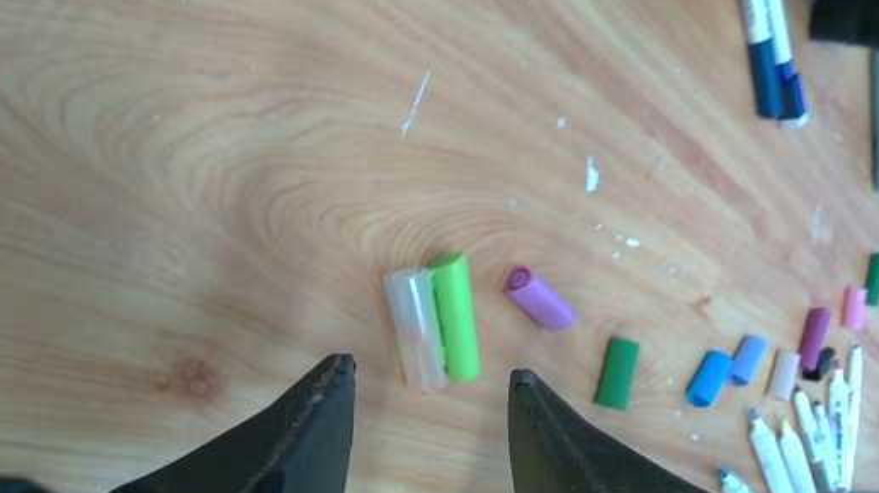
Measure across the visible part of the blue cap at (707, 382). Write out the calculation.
Real size ≈ 3.2 cm
Opposite edges: (695, 405), (724, 352)
Size in the image = √((724 - 695)² + (405 - 352)²) = 60 px
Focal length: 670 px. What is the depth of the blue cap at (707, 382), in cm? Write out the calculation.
Depth = focal length · real size / size in the image = 670 · 3.2 / 60 = 35.7 cm
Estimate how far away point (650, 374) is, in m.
0.314
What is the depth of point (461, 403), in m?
0.231
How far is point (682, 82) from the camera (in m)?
0.305
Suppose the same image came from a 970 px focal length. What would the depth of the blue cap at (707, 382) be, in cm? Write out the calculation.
Depth = focal length · real size / size in the image = 970 · 3.2 / 60 = 51.7 cm
